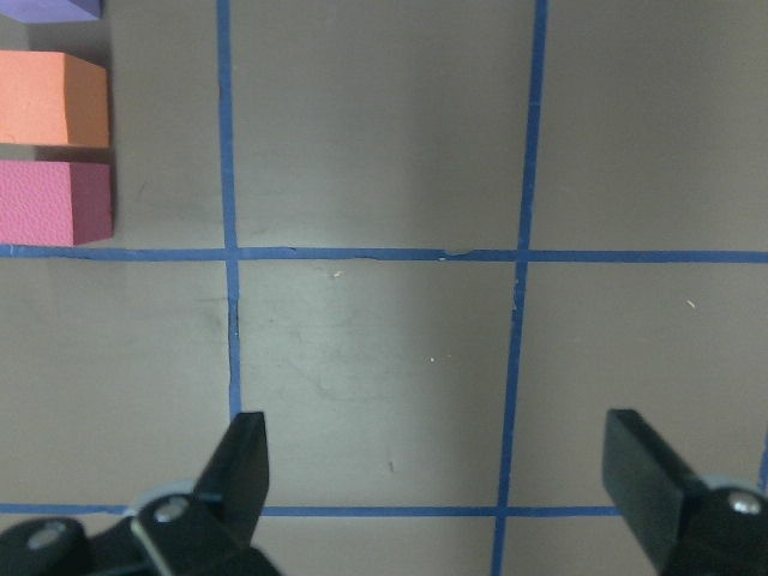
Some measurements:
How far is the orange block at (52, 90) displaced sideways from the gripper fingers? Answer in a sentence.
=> Measured sideways from the fingers, the position of the orange block at (52, 90) is 0.249 m left.
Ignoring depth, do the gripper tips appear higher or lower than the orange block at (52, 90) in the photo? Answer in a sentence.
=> In the photo, the gripper tips appear lower than the orange block at (52, 90).
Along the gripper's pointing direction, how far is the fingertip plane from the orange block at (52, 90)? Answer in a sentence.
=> The remaining forward travel before the fingers are even with the orange block at (52, 90) is 0.244 m.
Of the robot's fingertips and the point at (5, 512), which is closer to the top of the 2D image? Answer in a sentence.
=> The robot's fingertips are closer to the top edge than the point at (5, 512).
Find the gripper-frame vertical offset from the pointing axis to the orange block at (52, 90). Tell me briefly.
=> Shift 0.123 m up.
